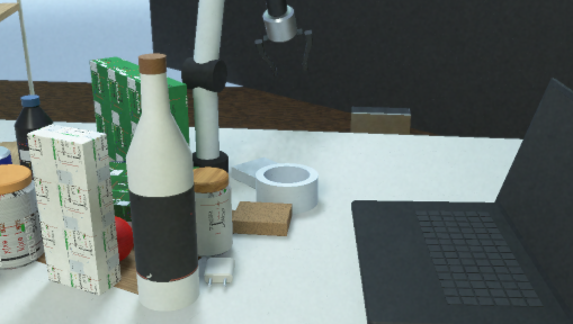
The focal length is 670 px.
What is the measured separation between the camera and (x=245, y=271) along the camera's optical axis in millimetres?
886

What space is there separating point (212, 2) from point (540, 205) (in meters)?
0.611

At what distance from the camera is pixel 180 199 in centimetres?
75.5

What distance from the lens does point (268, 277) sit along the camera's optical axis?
34.36 inches

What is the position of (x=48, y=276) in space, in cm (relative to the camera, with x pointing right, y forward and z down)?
(-30.9, 85.7, 14.9)

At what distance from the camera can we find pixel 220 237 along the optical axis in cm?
90.9

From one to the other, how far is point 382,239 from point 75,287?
42.2cm

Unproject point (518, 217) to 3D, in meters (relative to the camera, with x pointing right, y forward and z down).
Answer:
(0.335, 0.970, 0.081)

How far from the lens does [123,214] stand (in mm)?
952

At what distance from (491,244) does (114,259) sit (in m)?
0.513

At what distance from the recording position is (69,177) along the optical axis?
781 mm

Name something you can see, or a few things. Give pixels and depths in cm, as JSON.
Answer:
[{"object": "box", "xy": [75, 207], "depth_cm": 79.3}, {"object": "bottle", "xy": [162, 198], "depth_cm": 74.4}, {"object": "laptop", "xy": [516, 237], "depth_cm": 95.5}]

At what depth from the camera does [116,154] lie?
4.141 feet

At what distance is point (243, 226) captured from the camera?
0.982 metres
